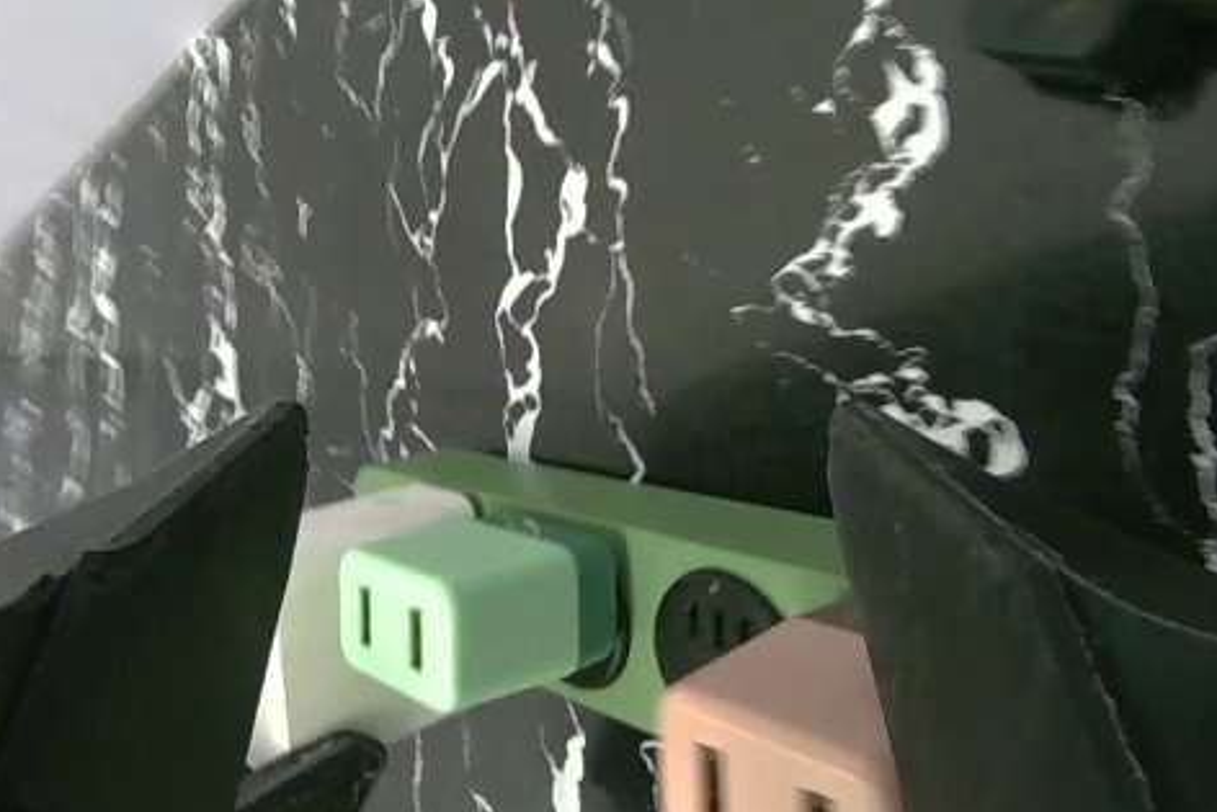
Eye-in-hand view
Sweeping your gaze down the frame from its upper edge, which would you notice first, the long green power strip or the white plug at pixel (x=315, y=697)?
the long green power strip
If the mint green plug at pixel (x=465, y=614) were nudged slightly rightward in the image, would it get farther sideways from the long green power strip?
no
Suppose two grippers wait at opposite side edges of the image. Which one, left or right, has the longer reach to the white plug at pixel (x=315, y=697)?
right
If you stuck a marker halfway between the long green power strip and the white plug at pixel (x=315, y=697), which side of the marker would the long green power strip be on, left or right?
right
